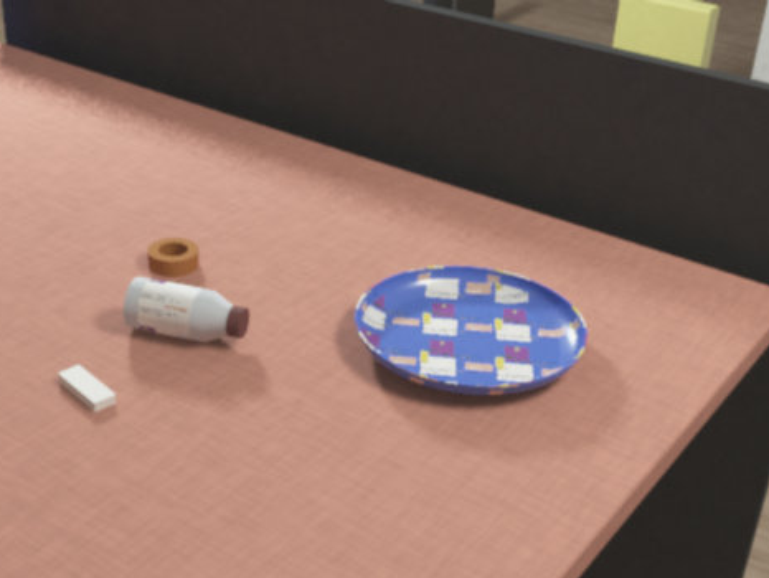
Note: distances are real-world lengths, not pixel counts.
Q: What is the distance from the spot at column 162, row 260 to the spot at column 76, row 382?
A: 221 millimeters.
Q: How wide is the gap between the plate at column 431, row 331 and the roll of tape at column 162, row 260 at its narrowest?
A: 196 millimeters.
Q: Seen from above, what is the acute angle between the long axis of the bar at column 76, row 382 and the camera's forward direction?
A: 46 degrees.
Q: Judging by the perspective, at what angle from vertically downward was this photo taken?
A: 60 degrees.
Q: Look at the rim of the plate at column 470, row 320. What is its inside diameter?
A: 216 millimeters.
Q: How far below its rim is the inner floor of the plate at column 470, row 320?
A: 21 millimeters.
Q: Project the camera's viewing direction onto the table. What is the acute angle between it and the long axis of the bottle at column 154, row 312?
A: 77 degrees.
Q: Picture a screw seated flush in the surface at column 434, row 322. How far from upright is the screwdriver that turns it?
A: 0 degrees.
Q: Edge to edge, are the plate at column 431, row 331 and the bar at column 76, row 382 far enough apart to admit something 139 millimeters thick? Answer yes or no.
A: Yes.
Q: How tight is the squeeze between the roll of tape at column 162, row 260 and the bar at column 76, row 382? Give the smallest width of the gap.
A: 194 millimeters.
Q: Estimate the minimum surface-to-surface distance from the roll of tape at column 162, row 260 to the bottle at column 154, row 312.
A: 73 millimeters.
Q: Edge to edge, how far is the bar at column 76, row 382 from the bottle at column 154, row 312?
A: 74 millimeters.
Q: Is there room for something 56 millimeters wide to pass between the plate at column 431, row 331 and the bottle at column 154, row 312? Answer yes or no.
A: Yes.
